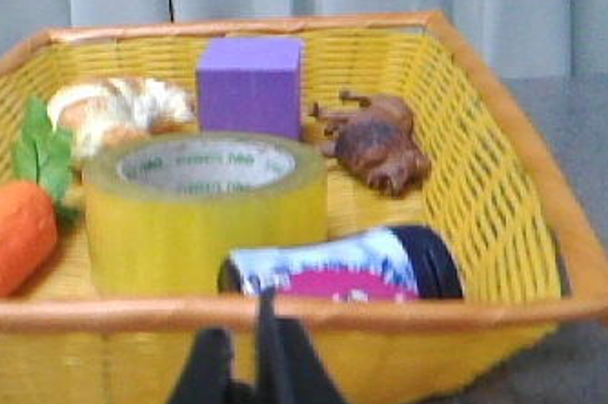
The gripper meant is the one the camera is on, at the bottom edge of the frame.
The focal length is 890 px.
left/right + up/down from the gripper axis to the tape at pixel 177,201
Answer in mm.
The alignment correction needed for the tape at pixel 177,201 in the tool frame is 27 millimeters left and 74 millimeters down.
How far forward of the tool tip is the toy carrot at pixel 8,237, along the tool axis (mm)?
258 millimeters ahead.
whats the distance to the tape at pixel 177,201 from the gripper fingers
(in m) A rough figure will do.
The gap is 0.24 meters.
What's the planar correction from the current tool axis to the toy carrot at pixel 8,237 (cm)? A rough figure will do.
The gripper should go 10 centimeters left and 10 centimeters down.
